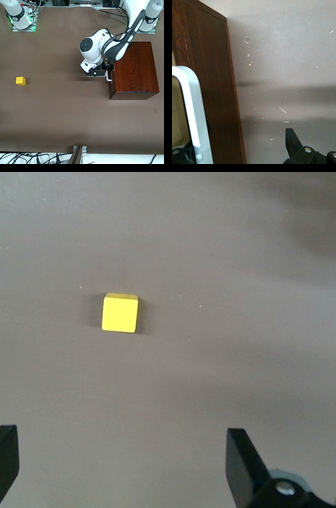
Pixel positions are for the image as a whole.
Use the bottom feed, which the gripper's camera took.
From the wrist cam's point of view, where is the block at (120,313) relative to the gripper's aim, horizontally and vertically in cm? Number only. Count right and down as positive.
[-2.9, -0.9]

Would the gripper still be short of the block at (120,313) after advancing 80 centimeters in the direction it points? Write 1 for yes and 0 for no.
0

